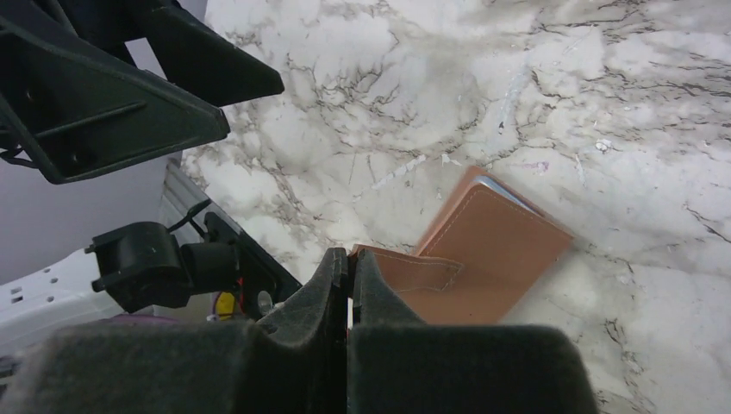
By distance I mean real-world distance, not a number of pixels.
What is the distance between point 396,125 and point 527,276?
16.4 centimetres

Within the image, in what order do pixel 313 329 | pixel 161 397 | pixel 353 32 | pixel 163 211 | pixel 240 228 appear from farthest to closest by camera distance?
pixel 163 211, pixel 240 228, pixel 353 32, pixel 313 329, pixel 161 397

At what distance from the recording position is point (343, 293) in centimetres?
10.0

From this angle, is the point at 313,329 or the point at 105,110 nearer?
the point at 313,329

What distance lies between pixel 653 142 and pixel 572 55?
0.067 meters

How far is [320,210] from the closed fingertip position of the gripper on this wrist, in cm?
22.8

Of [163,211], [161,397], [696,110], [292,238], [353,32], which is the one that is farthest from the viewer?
[163,211]

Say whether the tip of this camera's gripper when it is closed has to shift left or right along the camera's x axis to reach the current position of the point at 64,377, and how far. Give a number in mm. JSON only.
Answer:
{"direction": "left", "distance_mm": 20}

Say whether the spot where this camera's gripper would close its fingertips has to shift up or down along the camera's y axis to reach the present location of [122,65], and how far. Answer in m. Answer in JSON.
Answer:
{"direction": "up", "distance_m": 0.080}

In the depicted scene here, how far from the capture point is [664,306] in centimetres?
18.8

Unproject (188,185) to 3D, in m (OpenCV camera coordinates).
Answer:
(-0.287, -0.037, 0.597)

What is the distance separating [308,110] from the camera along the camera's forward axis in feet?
1.264

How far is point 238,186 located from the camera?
0.487 meters

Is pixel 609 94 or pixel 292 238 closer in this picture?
pixel 609 94

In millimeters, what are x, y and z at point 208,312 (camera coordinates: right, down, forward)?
(-233, 151, 542)

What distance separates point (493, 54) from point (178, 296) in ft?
1.253

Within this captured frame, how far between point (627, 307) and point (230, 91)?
0.262m

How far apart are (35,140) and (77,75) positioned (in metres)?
0.034

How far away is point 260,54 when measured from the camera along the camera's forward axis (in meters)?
0.448

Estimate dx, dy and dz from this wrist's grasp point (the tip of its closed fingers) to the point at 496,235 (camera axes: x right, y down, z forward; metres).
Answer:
(0.068, -0.006, 0.033)

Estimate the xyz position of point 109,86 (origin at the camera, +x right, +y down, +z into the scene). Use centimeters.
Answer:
(-11.1, -5.3, 15.9)

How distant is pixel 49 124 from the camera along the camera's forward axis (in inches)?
6.45

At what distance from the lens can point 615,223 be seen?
0.202 metres

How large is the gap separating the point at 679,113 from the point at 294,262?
1.110 feet

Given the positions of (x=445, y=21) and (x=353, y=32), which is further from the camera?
(x=353, y=32)

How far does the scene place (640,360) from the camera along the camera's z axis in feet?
0.636

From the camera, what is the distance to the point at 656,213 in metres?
0.190
